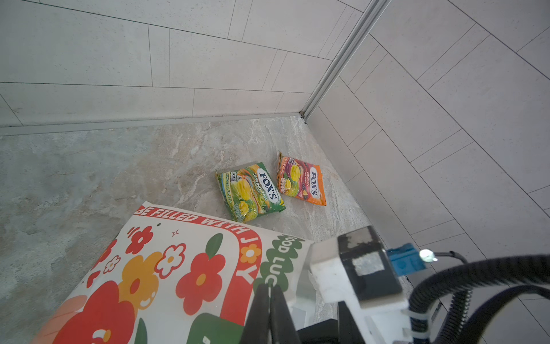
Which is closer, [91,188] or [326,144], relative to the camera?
[91,188]

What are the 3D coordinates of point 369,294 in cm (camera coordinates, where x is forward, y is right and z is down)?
(11.1, 6.0, 6.0)

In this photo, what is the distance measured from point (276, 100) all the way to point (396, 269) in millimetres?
659

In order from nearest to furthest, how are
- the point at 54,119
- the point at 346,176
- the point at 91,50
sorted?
1. the point at 91,50
2. the point at 54,119
3. the point at 346,176

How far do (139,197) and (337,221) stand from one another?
0.506 metres

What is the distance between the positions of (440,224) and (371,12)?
0.592 metres

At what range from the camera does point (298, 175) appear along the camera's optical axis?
540mm

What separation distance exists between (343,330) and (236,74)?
0.557 m

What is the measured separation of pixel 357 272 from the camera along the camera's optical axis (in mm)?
111

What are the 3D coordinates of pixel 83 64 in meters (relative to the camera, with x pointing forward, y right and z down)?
(0.353, -0.334, -0.205)

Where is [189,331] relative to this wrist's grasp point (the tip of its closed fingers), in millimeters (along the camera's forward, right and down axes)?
(50, -56, 53)

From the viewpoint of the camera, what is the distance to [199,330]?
0.467 feet

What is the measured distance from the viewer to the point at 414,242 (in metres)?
0.602

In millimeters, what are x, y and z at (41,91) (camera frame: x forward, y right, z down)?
(354, -413, -161)

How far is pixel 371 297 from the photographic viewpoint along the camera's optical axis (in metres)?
0.111

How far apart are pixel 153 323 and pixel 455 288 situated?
20.6 centimetres

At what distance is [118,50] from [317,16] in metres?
0.465

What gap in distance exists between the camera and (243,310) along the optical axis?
0.460 feet

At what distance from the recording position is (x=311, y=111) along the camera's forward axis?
79.1 centimetres

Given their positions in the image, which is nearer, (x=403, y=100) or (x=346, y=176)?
(x=403, y=100)

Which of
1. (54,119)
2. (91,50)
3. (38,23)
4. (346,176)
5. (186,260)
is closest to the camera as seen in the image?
(186,260)

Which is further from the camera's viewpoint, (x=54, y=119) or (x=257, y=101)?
(x=257, y=101)

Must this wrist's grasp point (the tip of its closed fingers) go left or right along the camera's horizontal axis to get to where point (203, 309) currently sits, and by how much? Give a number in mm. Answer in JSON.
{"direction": "left", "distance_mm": 48}

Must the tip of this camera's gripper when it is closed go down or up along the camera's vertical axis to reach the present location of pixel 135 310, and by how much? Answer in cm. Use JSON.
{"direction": "down", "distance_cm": 5.2}

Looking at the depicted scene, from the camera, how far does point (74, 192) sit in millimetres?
346

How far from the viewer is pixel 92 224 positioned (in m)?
0.333

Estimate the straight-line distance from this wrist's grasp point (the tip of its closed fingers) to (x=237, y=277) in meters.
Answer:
0.069
